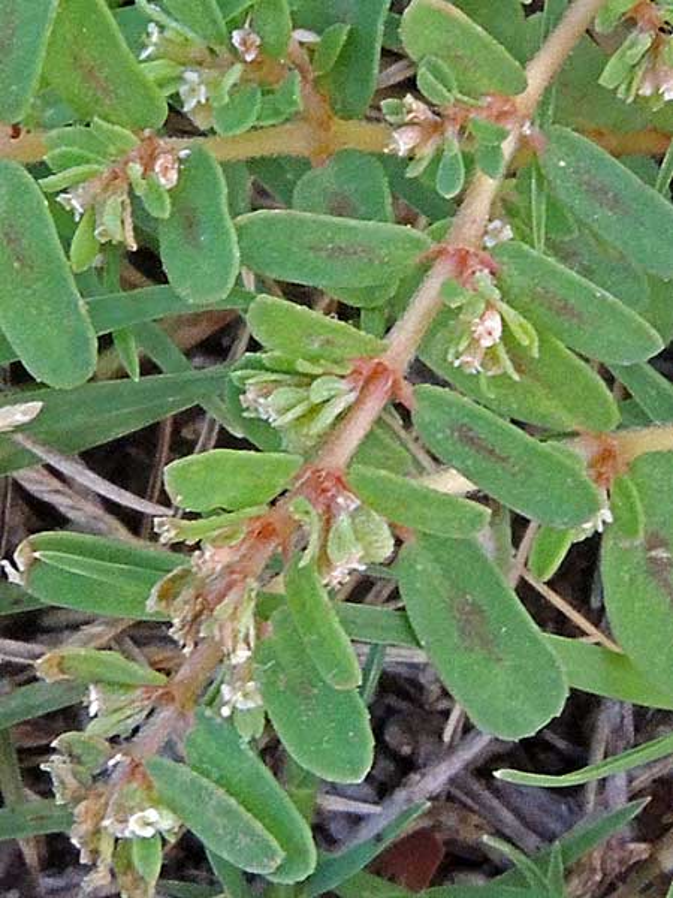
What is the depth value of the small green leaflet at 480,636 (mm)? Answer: 108 millimeters
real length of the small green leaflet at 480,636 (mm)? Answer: 11 millimeters
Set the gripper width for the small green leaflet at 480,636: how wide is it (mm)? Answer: 5 millimeters
